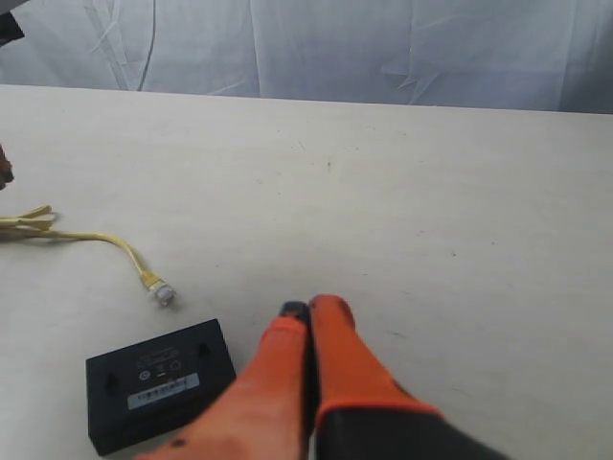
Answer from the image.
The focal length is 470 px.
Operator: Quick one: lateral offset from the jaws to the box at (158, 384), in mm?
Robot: 87 millimetres to the left
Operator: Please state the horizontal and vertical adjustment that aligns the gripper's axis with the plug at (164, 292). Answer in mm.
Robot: 109 millimetres to the left, 115 millimetres down
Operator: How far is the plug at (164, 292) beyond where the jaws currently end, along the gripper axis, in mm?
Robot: 222 millimetres
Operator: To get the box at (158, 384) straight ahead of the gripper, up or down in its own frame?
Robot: down
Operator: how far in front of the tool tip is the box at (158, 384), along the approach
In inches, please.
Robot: 5.0 inches
